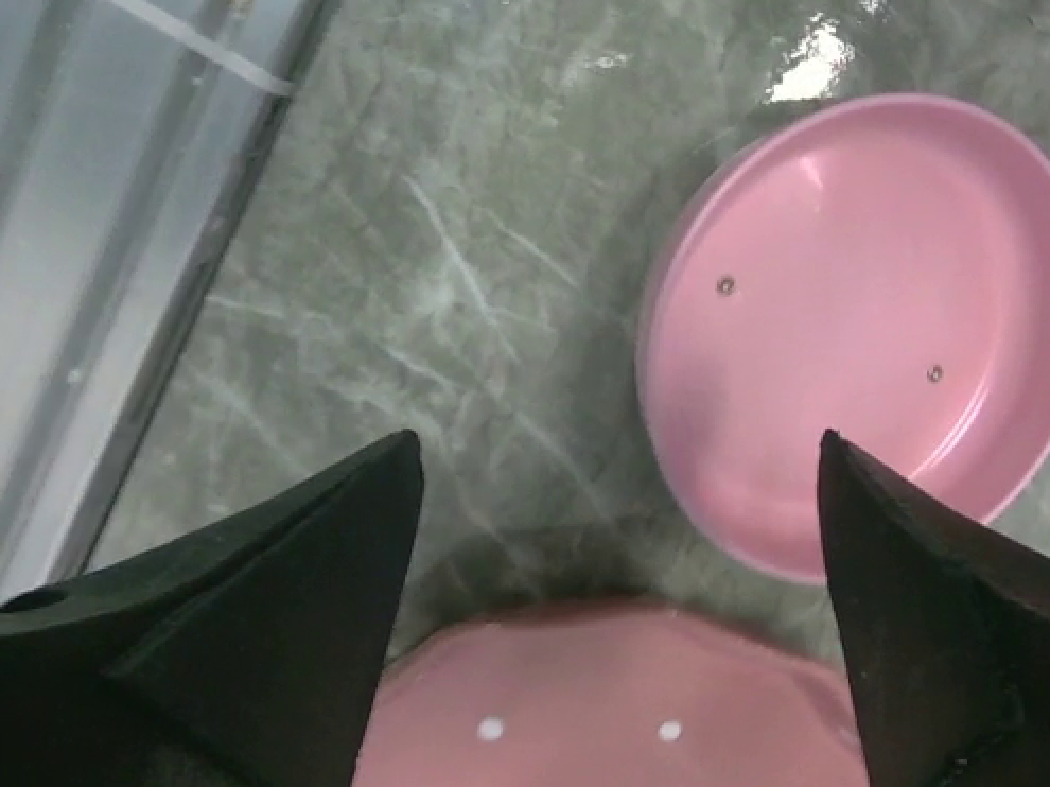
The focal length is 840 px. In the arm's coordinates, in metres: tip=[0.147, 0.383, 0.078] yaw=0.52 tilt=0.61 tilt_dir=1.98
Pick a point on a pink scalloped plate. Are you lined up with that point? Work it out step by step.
Pink scalloped plate: at (628, 739)
Where the gripper would land if lowered straight down: (605, 353)
Error right in the picture ≈ 0.005 m
Error up in the picture ≈ -0.112 m
Picture right, in the arm's axes = (cos(yaw), sin(yaw)) = (cos(0.52), sin(0.52)) = (0.868, 0.497)
Picture up, in the arm's axes = (-sin(yaw), cos(yaw)) = (-0.497, 0.868)
Move = error right * picture right + error up * picture up = 0.005 * (0.868, 0.497) + (-0.112) * (-0.497, 0.868) = (0.060, -0.095) m
Goal = tip + move = (0.147, 0.383) + (0.060, -0.095) = (0.207, 0.288) m
Distance to move = sqrt(0.060^2 + (-0.095)^2) = 0.112 m
Lined up (within 0.02 m)? 0.112 >= 0.02, so no
